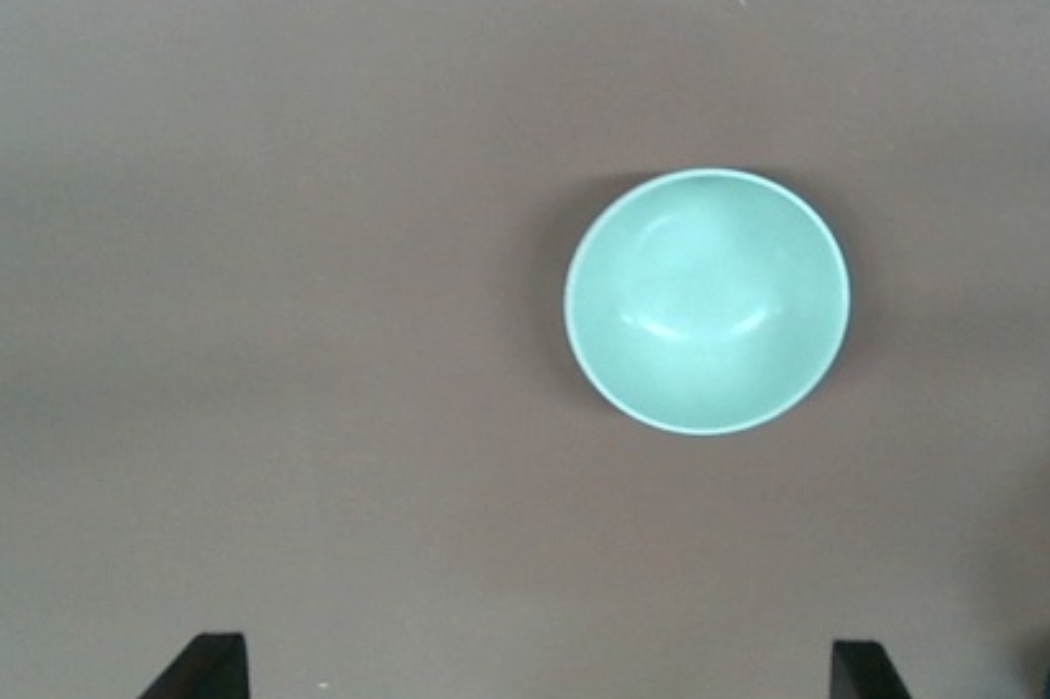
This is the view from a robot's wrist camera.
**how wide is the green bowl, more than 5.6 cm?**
Yes

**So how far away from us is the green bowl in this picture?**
52.1 cm

